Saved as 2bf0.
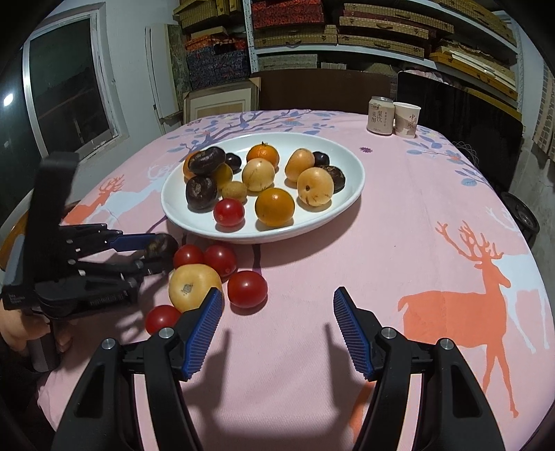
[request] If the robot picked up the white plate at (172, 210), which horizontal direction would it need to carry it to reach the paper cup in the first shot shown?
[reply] right
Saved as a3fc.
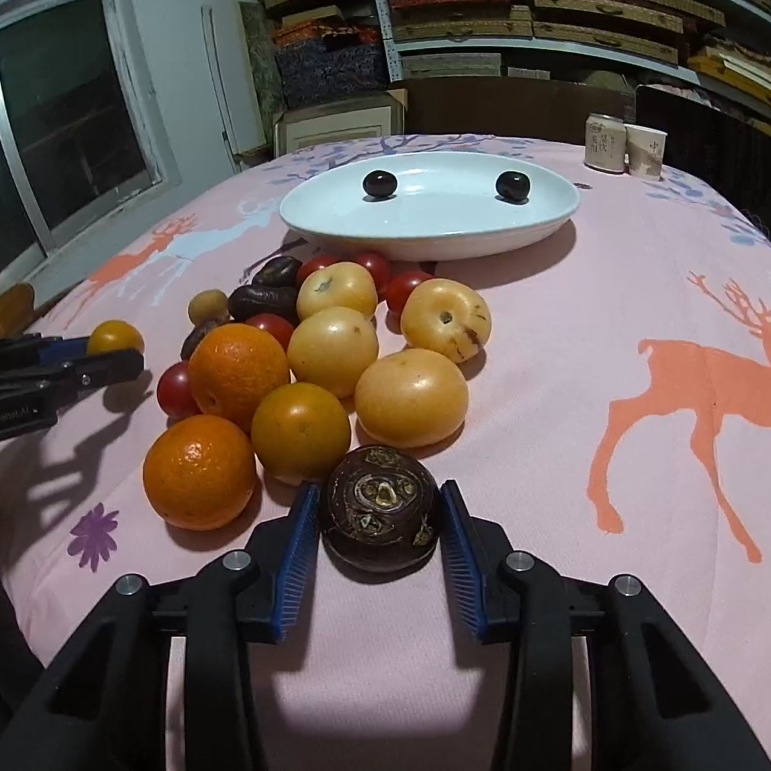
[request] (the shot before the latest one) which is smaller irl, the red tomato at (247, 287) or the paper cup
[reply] red tomato
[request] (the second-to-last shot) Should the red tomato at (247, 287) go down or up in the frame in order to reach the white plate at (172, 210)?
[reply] up
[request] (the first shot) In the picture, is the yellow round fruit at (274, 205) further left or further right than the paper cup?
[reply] left
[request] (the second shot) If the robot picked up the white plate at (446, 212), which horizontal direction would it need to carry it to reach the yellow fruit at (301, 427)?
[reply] left
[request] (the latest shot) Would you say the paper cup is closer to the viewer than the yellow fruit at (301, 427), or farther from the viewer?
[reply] farther
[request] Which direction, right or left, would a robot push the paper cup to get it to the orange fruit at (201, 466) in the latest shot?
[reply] left
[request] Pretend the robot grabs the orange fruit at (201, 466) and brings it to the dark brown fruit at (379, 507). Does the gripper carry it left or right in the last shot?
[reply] right
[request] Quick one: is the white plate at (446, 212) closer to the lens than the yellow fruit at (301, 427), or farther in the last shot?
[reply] farther
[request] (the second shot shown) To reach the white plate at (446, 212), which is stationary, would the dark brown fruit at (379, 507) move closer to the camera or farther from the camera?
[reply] farther
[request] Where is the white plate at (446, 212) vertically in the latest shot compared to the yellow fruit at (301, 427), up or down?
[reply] up
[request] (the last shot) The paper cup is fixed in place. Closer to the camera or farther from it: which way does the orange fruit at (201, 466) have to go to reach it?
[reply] farther
